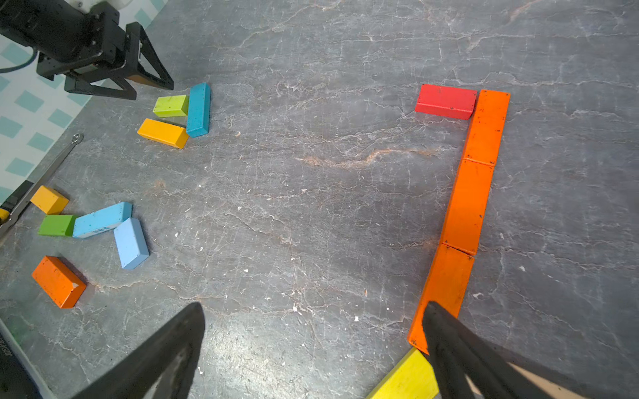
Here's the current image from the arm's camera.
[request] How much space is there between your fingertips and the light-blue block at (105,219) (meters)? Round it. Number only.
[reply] 0.38
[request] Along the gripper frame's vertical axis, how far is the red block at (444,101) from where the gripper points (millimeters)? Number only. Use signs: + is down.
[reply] -61
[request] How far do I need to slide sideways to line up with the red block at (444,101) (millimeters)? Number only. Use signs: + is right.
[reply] 152
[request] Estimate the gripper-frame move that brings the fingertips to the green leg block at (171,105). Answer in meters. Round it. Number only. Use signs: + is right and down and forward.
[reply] [-0.24, -0.04, 0.33]
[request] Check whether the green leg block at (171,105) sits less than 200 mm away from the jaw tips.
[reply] no
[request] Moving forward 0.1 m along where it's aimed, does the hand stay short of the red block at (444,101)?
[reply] yes
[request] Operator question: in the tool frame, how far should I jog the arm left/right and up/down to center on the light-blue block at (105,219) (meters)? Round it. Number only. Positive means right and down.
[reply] [-0.31, 0.09]
